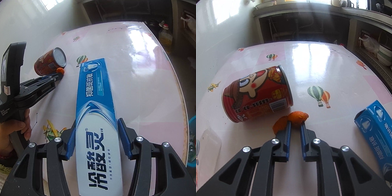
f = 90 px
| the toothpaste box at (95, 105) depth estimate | 10.9 cm. |
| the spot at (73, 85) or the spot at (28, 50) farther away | The spot at (28, 50). |
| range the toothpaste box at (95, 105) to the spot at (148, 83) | 9.7 cm. |
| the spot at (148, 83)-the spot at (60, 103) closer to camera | The spot at (148, 83). |
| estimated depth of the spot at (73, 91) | 18.5 cm. |
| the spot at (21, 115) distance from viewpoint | 11.7 cm. |
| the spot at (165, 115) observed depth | 10.3 cm. |
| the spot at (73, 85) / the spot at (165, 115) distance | 17.9 cm. |
